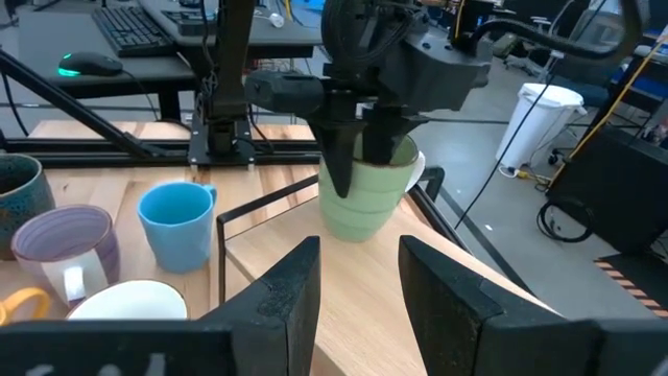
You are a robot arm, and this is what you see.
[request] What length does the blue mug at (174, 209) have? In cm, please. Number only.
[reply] 12.1
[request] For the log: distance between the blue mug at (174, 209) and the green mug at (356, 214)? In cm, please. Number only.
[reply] 28.5
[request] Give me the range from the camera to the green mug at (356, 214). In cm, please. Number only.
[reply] 32.1
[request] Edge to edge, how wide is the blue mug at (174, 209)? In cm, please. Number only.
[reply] 8.3
